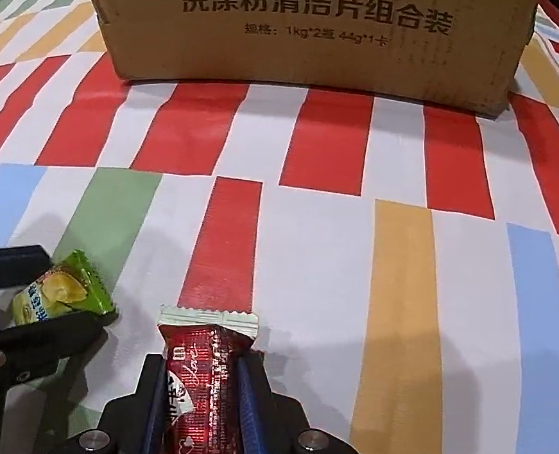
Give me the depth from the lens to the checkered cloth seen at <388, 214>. 16.9cm.
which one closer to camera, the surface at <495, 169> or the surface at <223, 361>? The surface at <223, 361>.
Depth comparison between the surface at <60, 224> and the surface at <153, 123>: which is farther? The surface at <153, 123>.
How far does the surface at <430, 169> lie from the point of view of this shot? 18.4cm.
